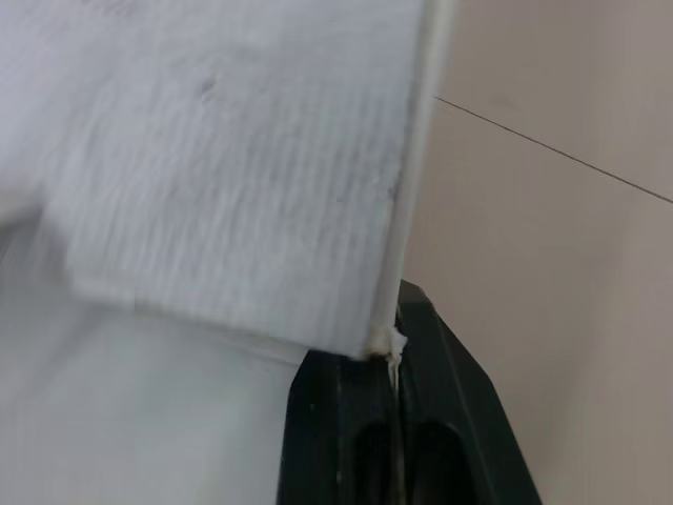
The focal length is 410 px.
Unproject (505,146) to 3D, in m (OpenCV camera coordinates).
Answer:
(0.067, -0.043, 0.163)

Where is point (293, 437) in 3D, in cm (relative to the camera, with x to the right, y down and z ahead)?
(-0.7, 2.6, 5.9)

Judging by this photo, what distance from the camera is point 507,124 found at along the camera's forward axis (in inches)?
6.56

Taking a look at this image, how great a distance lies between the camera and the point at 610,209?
0.153 meters

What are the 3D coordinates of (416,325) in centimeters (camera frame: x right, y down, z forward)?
(1.3, 1.2, 6.8)

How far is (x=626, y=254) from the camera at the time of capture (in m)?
0.146

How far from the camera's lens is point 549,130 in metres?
0.166

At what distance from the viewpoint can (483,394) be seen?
6.4 centimetres

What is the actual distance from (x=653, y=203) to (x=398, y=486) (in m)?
0.151

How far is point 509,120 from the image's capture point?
0.167 m

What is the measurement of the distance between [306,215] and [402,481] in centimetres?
4.4

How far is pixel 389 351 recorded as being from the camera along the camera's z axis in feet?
0.221

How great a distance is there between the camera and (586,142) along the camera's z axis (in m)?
0.163

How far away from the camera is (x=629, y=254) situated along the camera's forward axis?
14.6 cm
